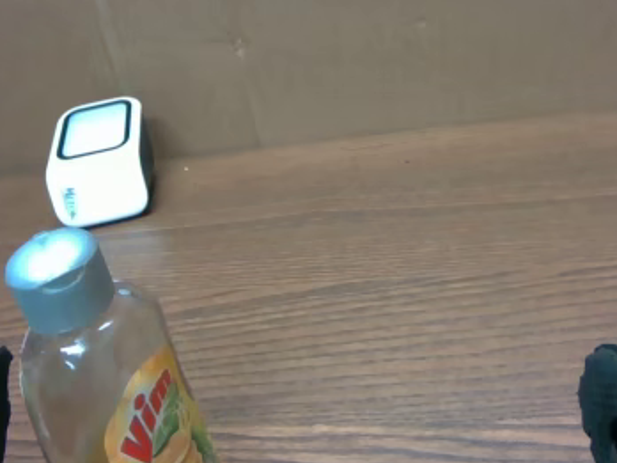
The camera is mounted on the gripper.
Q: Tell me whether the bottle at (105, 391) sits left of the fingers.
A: yep
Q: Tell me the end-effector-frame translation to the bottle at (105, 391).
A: left by 7.0 cm, then down by 8.4 cm, then forward by 7.5 cm
